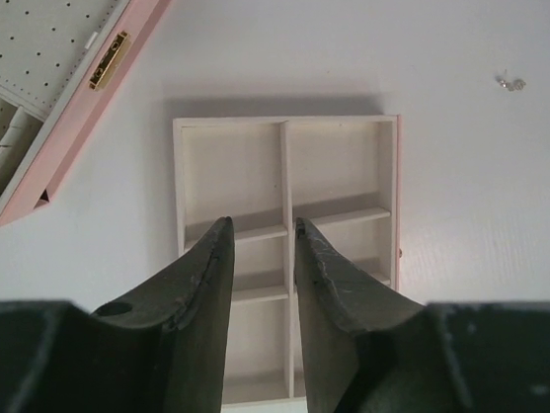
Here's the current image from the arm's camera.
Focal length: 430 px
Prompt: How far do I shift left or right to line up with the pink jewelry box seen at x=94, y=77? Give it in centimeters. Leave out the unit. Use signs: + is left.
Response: +10

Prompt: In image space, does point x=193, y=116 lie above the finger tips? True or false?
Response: True.

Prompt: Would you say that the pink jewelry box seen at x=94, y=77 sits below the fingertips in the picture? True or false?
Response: False.

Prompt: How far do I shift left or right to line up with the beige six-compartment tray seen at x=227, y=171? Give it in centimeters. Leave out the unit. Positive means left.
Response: +3

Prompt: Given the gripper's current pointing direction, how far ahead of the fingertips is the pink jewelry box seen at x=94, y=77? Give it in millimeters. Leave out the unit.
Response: 118

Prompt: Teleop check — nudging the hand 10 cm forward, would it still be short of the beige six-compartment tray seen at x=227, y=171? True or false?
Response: True.

